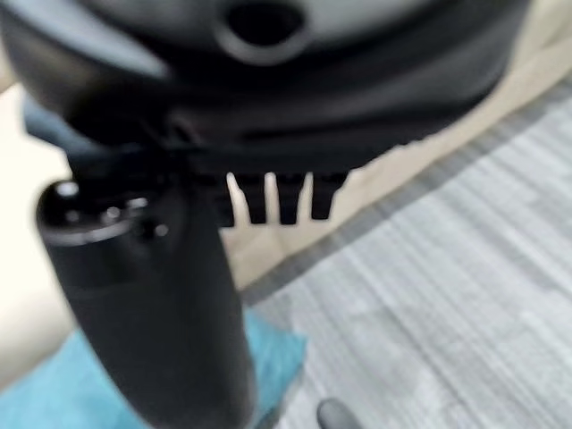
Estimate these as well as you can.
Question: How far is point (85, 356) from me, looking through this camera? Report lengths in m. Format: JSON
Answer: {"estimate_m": 0.306}

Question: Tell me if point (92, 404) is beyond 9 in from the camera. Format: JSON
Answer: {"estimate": true}

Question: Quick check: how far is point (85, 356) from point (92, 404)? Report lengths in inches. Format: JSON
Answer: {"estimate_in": 2.3}

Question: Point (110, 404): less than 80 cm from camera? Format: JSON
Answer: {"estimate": true}

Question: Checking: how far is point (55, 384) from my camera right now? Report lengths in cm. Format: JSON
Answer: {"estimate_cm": 30.9}

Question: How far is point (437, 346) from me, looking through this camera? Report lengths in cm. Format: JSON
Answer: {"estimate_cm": 53.0}

